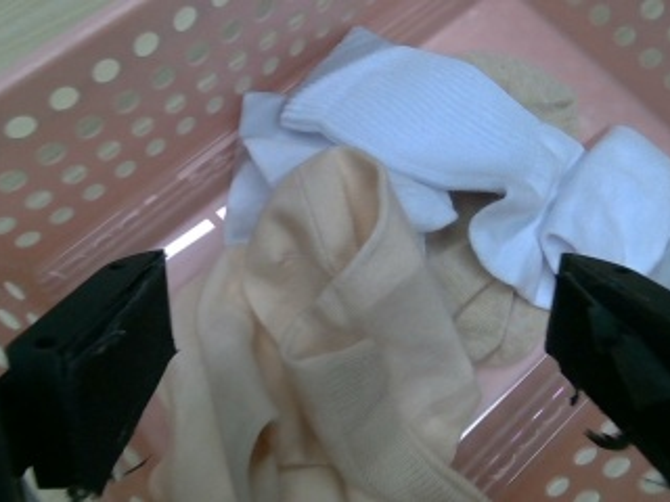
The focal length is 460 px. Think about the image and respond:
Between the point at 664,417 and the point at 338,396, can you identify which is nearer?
the point at 664,417

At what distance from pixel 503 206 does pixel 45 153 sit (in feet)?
0.520

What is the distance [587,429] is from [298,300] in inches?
4.95

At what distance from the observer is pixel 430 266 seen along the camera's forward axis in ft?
0.570

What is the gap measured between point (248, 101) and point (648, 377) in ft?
0.566

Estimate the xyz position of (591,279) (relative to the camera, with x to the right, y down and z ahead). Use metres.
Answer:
(0.046, 0.005, 0.083)

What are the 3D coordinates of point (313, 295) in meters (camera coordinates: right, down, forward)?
(-0.007, 0.014, 0.144)

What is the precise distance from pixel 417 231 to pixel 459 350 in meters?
0.043

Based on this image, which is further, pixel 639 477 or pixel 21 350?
pixel 639 477

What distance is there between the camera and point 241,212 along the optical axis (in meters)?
0.192

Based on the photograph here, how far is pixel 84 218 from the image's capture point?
0.597 ft

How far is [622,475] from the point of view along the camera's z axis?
5.77 inches

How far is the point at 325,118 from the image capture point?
18.5cm

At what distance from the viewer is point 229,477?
12.9 centimetres

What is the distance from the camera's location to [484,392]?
0.187m

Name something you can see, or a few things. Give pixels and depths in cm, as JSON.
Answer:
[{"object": "peach sock", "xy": [336, 325], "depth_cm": 13.5}]

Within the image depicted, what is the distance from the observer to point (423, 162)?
0.587 feet

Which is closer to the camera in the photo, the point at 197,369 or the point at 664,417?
the point at 664,417
